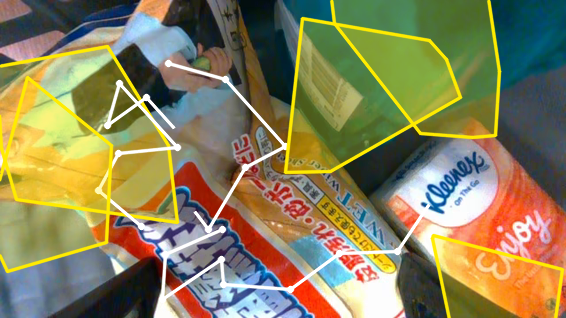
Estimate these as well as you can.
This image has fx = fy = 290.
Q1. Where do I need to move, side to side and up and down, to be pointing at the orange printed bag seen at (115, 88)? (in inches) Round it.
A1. Move 1 inch left and 2 inches up to align with the orange printed bag seen at (115, 88).

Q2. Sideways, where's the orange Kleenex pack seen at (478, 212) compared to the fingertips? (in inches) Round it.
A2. About 3 inches right, I think.

